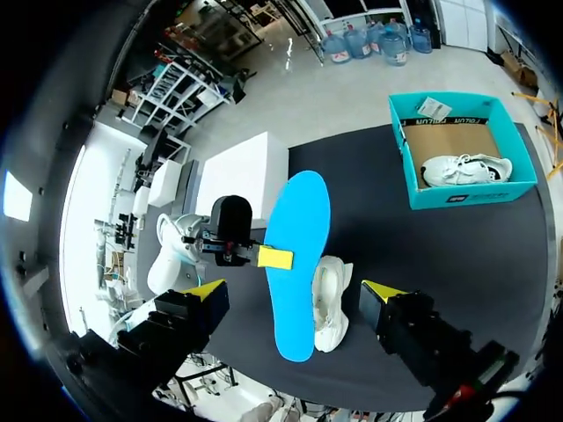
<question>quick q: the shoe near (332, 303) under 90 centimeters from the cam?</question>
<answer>yes</answer>
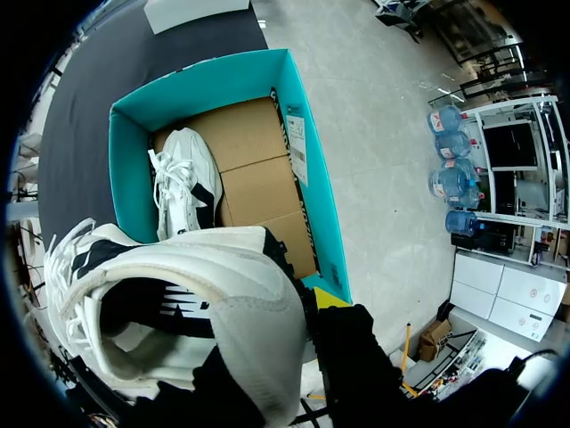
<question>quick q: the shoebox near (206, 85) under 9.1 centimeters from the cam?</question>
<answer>no</answer>
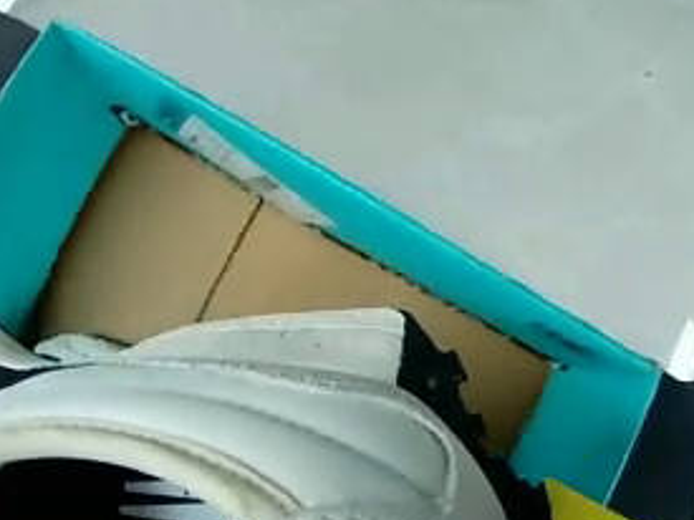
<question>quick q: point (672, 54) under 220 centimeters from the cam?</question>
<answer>yes</answer>
